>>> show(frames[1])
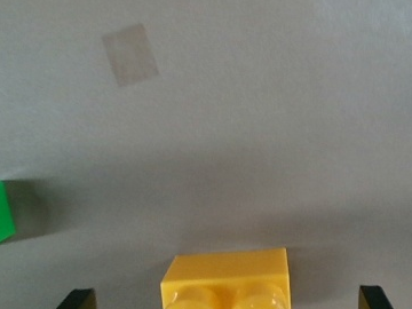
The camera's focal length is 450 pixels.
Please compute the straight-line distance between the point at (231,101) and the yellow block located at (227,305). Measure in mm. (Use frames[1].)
103
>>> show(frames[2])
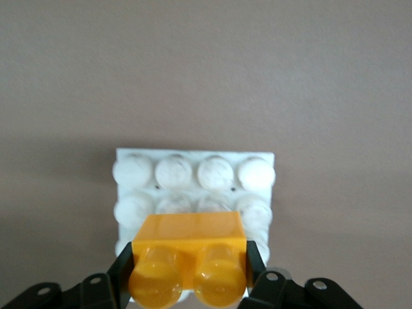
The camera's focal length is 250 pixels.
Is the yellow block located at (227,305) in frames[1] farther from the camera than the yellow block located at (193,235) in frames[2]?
yes
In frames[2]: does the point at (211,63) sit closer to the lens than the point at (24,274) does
yes
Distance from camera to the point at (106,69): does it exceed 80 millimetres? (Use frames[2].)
yes
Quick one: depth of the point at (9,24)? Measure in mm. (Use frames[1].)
245
